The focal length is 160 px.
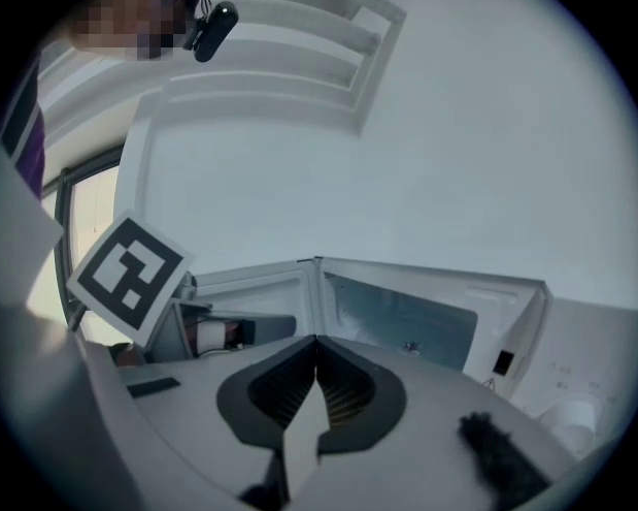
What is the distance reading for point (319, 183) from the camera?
582mm

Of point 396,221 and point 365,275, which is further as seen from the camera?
point 396,221

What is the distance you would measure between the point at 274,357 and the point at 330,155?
0.721m

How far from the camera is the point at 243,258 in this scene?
19.11 inches

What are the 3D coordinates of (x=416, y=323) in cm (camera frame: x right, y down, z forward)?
(26.5, 18.3, 35.9)

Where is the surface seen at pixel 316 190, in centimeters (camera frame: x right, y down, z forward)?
(-0.8, -25.2, 57.8)

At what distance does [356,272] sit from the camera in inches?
8.89

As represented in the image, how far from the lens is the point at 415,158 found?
16.45 inches

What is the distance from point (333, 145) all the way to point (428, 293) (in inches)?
28.17

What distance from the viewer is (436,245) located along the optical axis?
403 millimetres

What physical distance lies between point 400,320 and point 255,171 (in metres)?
0.671

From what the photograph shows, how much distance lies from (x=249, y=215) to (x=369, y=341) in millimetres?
514

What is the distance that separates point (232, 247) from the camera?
1.549 feet

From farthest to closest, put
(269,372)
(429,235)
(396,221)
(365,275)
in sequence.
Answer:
(396,221) → (429,235) → (365,275) → (269,372)

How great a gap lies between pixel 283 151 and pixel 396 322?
2.295 ft

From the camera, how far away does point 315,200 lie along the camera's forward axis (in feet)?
1.892

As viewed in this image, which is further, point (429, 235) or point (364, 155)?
point (364, 155)

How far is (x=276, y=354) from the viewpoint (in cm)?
7.4

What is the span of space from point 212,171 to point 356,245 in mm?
610

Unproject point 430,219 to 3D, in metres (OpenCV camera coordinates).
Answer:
(0.341, -0.112, 0.412)

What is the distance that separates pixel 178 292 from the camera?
7.2 cm

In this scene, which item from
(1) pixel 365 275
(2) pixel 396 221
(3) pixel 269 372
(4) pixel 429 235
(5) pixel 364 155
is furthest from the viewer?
(5) pixel 364 155
